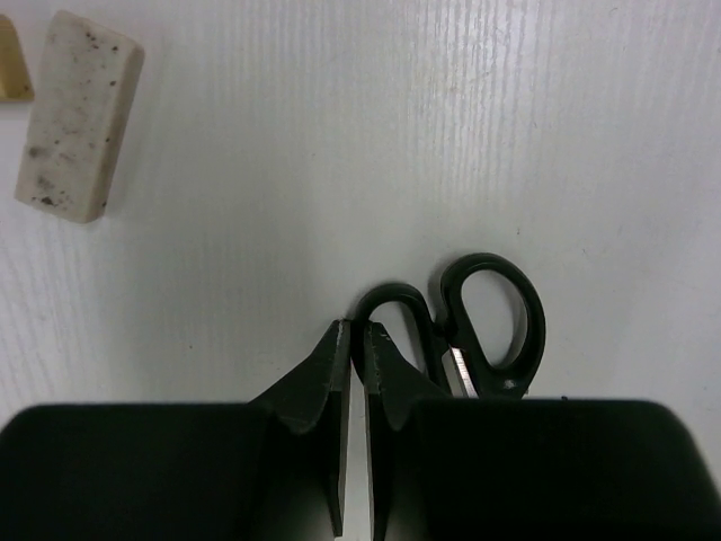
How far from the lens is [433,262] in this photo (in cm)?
14.7

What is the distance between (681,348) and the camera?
16.0 cm

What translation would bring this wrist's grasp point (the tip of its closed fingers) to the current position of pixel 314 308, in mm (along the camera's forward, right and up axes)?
(1, -14, 7)

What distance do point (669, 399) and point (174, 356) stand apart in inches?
7.22

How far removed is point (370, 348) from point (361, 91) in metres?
0.07

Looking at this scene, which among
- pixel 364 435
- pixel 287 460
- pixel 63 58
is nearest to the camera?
pixel 287 460

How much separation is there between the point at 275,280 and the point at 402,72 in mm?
75

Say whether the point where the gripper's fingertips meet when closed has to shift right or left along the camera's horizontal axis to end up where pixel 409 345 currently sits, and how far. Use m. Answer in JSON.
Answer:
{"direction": "right", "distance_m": 0.018}

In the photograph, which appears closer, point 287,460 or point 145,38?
point 287,460

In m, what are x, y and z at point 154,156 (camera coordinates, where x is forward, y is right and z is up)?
(0.133, -0.061, 0.034)

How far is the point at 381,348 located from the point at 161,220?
80mm

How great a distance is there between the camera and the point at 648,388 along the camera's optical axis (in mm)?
164

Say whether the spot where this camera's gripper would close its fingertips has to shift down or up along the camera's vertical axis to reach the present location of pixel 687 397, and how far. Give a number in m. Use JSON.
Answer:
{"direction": "down", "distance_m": 0.028}

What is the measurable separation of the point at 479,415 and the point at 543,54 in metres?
0.13

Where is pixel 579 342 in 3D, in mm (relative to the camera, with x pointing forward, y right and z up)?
(158, 80, -26)

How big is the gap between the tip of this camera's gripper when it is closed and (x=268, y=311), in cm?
3.0

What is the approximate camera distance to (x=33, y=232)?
0.454ft

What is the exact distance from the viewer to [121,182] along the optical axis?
13.5 cm

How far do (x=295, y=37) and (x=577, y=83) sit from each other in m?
0.09

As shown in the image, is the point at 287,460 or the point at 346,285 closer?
the point at 287,460

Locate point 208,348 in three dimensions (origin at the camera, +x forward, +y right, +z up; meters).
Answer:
(0.153, -0.051, -0.028)

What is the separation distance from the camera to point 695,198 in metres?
0.14

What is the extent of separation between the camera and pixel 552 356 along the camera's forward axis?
15.9 cm

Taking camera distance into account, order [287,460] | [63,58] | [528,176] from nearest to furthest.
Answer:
[287,460]
[63,58]
[528,176]

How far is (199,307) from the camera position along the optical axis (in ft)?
0.48

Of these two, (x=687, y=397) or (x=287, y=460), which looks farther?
(x=687, y=397)

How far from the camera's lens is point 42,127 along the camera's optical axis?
0.12 metres
